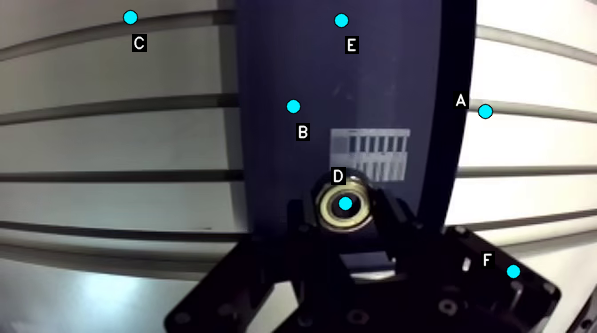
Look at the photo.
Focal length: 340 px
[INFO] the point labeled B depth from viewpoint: 7.6in.
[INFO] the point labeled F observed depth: 3.9in.
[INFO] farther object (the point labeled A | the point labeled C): The point labeled A.
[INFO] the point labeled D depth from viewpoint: 7.4in.
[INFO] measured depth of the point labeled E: 6.8in.
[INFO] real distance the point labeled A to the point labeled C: 9.4in.
